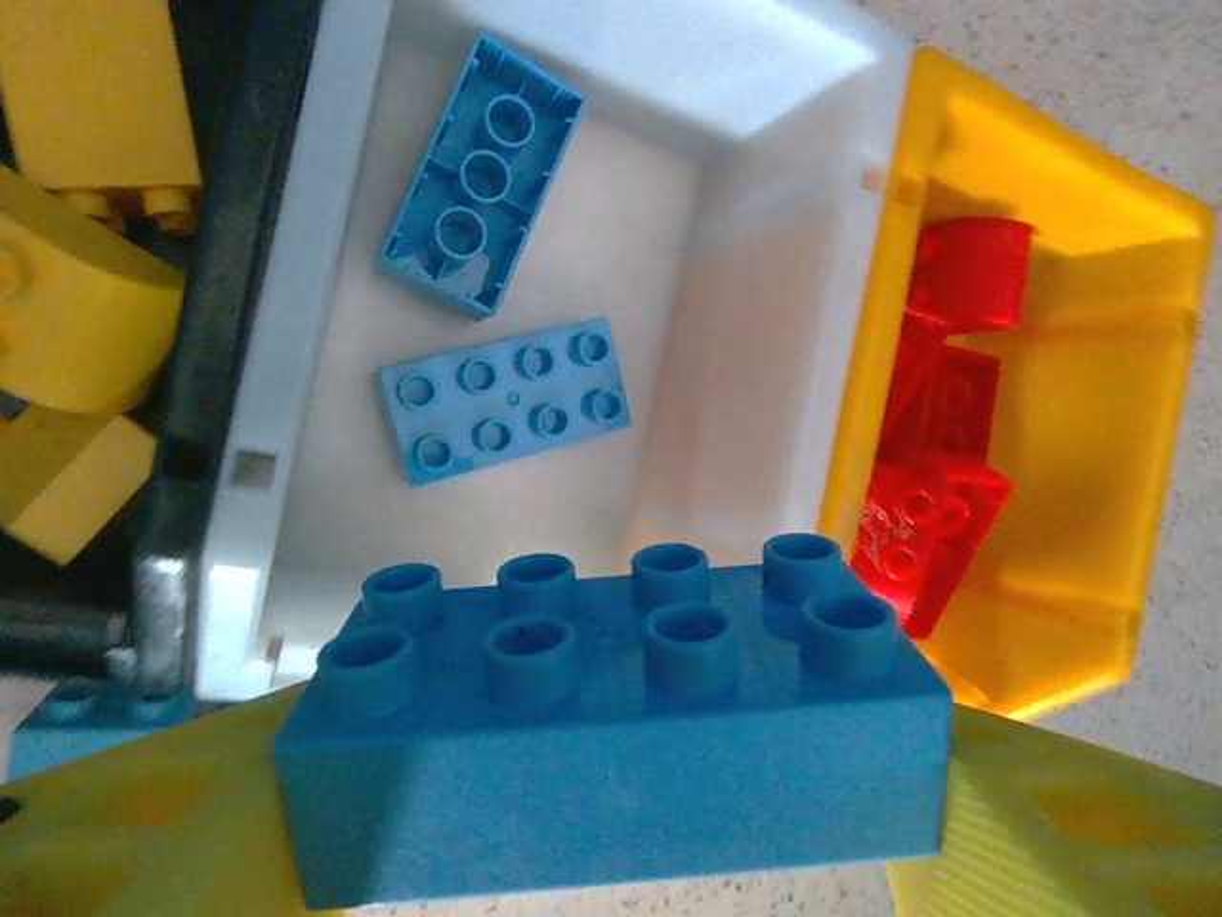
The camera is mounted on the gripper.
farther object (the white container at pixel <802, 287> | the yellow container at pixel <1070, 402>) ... the yellow container
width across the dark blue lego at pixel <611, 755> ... 3.5 centimetres
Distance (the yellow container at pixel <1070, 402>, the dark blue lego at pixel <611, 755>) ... 22.7 centimetres
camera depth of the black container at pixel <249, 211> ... 12.0 centimetres
